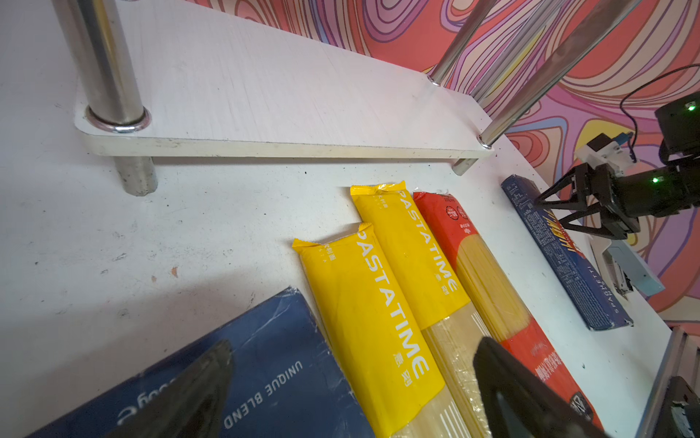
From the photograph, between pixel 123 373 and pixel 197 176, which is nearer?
pixel 123 373

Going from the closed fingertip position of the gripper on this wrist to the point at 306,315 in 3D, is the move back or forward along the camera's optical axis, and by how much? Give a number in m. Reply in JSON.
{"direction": "forward", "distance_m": 0.038}

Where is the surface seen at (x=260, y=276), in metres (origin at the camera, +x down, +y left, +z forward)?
(0.049, 0.078, 0.207)

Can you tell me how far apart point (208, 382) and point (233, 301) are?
0.389 feet

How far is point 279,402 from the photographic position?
0.359 feet

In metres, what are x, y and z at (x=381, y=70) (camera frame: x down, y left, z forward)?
(-0.215, -0.046, 0.393)

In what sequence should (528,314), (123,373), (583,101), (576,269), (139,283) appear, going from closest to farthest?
(123,373), (139,283), (528,314), (576,269), (583,101)

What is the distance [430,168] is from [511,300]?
8.93 inches

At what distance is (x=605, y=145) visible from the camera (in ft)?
1.306

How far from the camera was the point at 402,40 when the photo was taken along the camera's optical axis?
59.8 cm

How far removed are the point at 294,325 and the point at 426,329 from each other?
14.9 centimetres

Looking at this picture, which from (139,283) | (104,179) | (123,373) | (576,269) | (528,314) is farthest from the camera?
(576,269)

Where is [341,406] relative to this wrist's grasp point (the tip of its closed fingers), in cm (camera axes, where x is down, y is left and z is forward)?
(3.6, 0.5, 2.4)

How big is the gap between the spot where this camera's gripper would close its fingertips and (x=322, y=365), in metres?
0.039

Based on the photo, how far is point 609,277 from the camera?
47.7 centimetres

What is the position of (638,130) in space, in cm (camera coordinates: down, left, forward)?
(-17.6, -64.1, 54.8)

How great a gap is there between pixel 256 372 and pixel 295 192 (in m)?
0.184

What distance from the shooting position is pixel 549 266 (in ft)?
1.384

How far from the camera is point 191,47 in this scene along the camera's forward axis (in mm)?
226

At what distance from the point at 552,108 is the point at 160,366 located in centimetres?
91.8

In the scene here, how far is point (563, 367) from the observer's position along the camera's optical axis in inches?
10.17

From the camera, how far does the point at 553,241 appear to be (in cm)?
42.5

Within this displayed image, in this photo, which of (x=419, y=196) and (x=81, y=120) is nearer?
(x=81, y=120)

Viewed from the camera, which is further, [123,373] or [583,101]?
[583,101]

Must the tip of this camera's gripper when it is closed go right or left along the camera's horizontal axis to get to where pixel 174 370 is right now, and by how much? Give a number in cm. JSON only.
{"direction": "left", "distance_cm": 7.1}

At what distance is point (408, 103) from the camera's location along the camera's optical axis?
0.369 metres

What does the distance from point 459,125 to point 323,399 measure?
416mm
